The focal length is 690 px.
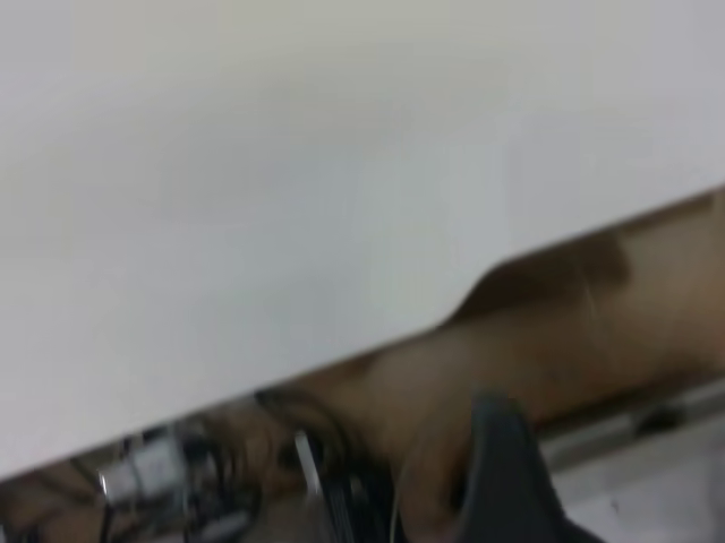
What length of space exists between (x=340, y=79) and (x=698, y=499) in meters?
0.826

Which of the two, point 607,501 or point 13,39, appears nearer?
point 13,39

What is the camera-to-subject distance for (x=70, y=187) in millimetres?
441

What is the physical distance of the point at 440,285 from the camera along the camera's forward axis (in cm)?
43.5

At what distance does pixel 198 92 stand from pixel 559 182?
23.7 cm

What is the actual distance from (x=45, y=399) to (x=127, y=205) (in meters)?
0.129

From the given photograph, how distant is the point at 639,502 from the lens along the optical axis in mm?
970

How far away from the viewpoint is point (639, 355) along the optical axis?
1.149 metres

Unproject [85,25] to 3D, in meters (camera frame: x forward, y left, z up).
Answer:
(0.453, 0.184, 0.165)

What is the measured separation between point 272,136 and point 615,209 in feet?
0.729

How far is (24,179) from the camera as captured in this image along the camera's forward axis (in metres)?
0.442

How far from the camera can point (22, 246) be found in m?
0.437

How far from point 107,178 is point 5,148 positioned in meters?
0.068

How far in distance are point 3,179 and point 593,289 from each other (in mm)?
933

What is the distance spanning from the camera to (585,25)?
1.476 ft

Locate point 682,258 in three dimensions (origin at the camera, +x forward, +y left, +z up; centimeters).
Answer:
(116.3, -51.8, 3.6)

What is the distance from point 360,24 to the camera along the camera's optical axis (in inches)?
17.78

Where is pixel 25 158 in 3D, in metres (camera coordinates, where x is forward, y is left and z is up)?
(0.444, 0.218, 0.077)

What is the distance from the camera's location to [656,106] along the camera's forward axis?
444 mm

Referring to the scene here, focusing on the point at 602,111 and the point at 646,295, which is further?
the point at 646,295
